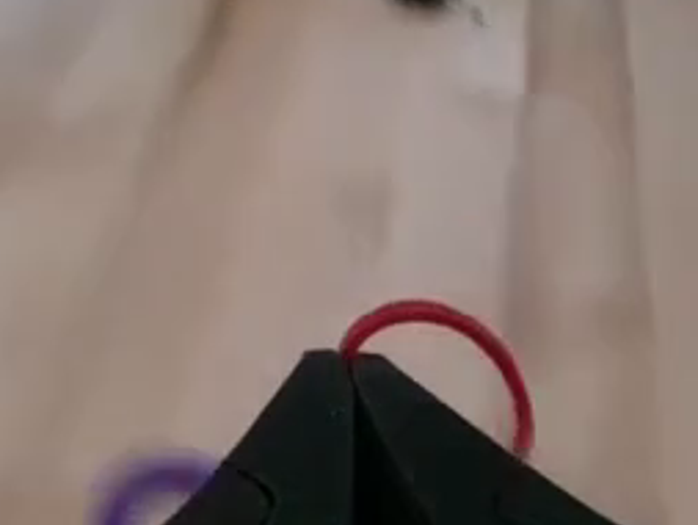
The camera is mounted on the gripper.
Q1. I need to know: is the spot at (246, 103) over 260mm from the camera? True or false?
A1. True

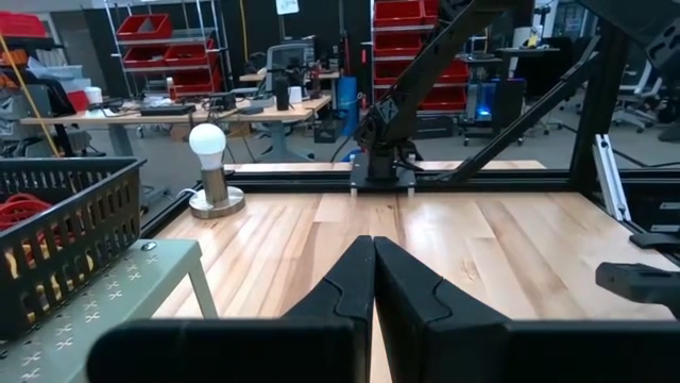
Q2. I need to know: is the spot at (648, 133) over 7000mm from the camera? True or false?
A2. False

